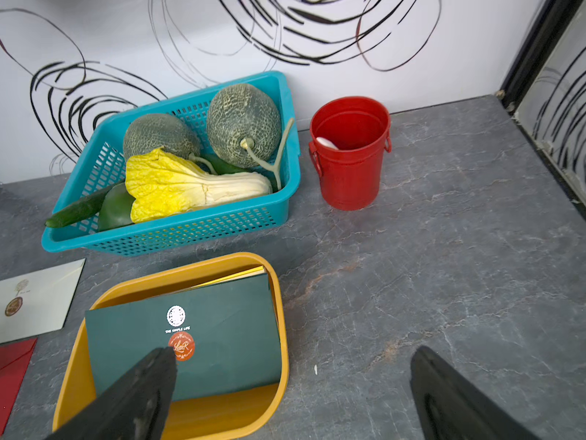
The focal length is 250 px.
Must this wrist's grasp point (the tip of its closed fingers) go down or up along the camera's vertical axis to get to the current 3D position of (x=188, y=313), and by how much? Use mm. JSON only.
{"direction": "down", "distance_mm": 47}

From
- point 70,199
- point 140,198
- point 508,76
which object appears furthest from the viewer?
point 508,76

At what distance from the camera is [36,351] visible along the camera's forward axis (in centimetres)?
36.1

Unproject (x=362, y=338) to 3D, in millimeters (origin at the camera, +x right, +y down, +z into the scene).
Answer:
(81, 128, 287)

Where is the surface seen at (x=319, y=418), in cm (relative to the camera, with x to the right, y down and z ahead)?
(2.7, 19.3, 25.7)

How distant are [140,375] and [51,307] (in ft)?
1.551

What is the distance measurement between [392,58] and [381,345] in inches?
16.41

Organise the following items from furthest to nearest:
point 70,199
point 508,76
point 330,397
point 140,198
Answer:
point 508,76, point 70,199, point 140,198, point 330,397

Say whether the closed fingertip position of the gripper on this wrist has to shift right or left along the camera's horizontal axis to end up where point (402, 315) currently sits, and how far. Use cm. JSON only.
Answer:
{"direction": "right", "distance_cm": 12.9}

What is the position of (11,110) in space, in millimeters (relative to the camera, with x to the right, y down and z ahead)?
(-567, -206, 489)

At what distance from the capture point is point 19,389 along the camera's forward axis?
337mm

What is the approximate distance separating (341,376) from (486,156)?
364 millimetres

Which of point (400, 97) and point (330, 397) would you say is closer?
point (330, 397)

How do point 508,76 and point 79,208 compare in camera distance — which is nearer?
point 79,208

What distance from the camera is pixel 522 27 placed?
0.383 metres

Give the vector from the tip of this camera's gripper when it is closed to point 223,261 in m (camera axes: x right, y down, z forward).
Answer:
(-0.082, -0.005, 0.193)

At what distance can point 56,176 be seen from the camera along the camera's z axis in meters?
0.584

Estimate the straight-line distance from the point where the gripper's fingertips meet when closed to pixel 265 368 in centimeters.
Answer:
19.7

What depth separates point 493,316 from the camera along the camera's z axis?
0.894 feet

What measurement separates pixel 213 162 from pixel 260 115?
129mm

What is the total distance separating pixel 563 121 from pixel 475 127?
0.382 feet

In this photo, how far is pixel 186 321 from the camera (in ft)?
0.905

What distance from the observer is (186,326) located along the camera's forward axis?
0.275m

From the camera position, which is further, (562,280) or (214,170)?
(214,170)

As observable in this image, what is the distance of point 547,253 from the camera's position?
29.3cm

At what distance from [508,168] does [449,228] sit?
0.134 meters

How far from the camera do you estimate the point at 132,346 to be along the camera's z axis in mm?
280
